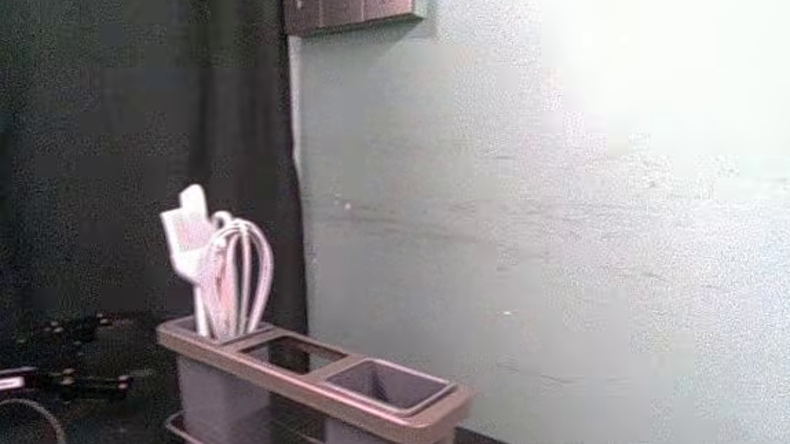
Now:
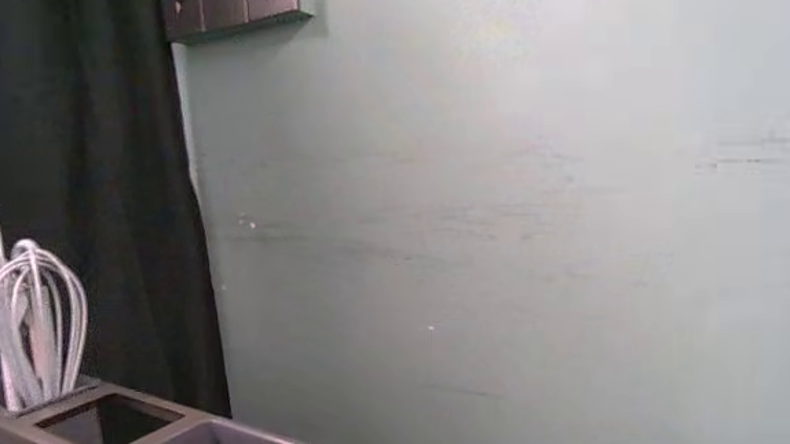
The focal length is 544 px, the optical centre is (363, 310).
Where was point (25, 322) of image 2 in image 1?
[219, 275]
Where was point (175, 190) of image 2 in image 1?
[280, 169]
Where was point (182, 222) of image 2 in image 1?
[283, 198]
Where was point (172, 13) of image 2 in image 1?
[293, 9]
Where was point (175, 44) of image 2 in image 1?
[292, 37]
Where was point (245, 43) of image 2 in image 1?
[357, 39]
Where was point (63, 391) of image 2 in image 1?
[248, 330]
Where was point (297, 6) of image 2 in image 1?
[411, 9]
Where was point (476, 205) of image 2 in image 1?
[562, 202]
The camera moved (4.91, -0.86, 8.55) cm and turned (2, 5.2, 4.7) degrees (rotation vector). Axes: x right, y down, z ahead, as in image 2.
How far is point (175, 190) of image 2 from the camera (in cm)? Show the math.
Match in image 1: (280, 169)
Lens distortion: small
Corrected for the turn = (280, 169) rotated by (-2, -5.2, -4.7) degrees = (219, 196)
Disparity in x = 219 - 175 = 44 px
Pixels from centre = 219 - 363 = -144 px
Depth = (focal length * move right - pixels from centre * move ahead) / disparity = (544 * 4.91 - (-144) * 8.55) / 44 = (2671.04 - (-1231.2)) / 44 = 3902.24 / 44 = 88.7 cm
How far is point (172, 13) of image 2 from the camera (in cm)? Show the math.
Match in image 1: (293, 9)
Lens distortion: small
Corrected for the turn = (293, 9) rotated by (-2, -5.2, -4.7) degrees = (220, 37)
Disparity in x = 220 - 172 = 48 px
Pixels from centre = 220 - 363 = -143 px
Depth = (focal length * move right - pixels from centre * move ahead) / disparity = (544 * 4.91 - (-143) * 8.55) / 48 = (2671.04 - (-1222.65)) / 48 = 3893.69 / 48 = 81.1 cm
